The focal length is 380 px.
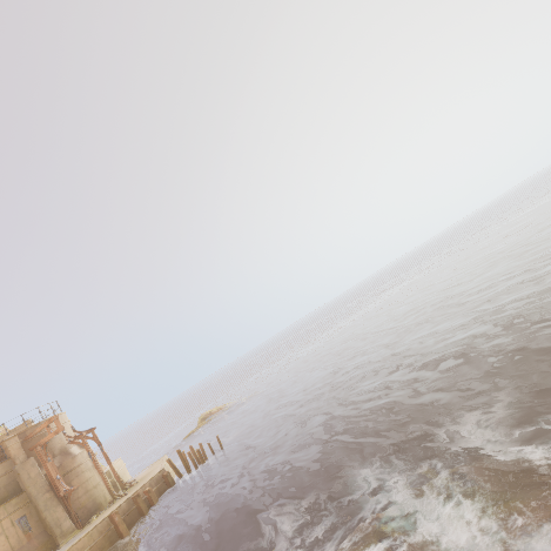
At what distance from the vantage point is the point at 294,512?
14.5 meters

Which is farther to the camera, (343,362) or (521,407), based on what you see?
(343,362)

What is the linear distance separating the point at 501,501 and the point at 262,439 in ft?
73.1

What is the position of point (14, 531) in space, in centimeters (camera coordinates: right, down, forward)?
(-1429, 1416, 2123)

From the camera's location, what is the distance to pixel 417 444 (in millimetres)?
13750

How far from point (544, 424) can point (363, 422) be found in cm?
989

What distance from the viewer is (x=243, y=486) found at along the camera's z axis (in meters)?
20.9

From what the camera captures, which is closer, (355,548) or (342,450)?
(355,548)

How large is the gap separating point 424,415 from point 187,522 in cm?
1464

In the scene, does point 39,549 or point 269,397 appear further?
point 269,397

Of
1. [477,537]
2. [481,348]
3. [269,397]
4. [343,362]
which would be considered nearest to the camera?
[477,537]

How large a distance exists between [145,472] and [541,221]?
186ft

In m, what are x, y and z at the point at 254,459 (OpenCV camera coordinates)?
(-1.32, 12.18, 24.62)

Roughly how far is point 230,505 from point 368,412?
860 cm

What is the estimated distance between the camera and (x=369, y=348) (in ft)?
123

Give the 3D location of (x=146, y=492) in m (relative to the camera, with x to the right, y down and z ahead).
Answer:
(-8.29, 14.13, 24.57)

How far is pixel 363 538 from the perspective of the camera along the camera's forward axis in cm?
948

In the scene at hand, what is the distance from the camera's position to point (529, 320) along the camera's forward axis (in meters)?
18.8

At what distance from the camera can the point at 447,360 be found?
20557 mm

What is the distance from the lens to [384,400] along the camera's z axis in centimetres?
2050

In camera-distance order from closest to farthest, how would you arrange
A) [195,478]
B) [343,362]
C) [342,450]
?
[342,450] → [195,478] → [343,362]

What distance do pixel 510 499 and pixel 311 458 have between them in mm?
12054

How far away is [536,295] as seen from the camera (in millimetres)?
21861
